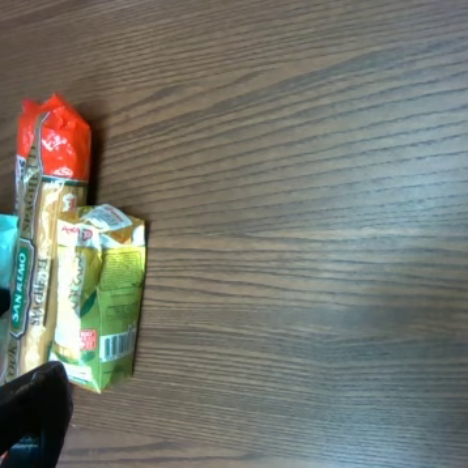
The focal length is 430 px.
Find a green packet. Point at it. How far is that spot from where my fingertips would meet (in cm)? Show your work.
Where the fingertips would meet: pixel (273, 386), depth ≈ 9.5 cm
Green packet: pixel (100, 233), depth ≈ 31.1 cm
Ahead = object depth - fingertip depth = 31.1 - 9.5 = 21.6 cm
Right of the fingertips ≈ -12.8 cm
Down from the fingertips ≈ -3.3 cm
Total distance = √(ahead² + right² + down²) = √(21.6² + (-12.8)² + (-3.3)²) = 25.3 cm
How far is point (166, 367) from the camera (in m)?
0.34
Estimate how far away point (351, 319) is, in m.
0.29
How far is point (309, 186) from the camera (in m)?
0.30
